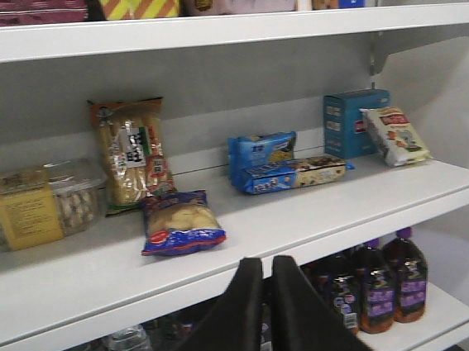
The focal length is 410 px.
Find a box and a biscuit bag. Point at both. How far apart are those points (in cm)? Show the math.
Box: at (346, 138), depth ~ 93.7 cm
Biscuit bag: at (183, 226), depth ~ 58.9 cm
Offset in the image plane ~ 34.8 cm
Depth offset = 93.7 - 58.9 = 34.8 cm
Straight-line distance = sqrt(offset in the image plane**2 + depth offset**2) = sqrt(34.8**2 + 34.8**2) = 49.2 cm
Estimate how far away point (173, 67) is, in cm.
78.9
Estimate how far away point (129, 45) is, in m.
0.409
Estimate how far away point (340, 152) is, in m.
0.960
